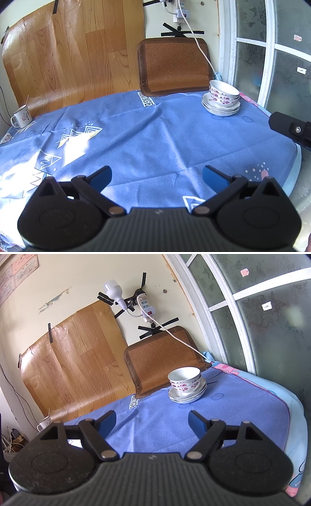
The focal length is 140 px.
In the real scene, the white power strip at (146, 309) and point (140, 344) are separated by 18.1 cm, point to point.
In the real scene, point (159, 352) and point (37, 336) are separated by 77.4 cm, point to point.
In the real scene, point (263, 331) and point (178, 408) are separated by 36.1 cm, point to point.
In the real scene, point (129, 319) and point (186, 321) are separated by 30.9 cm, point to point.
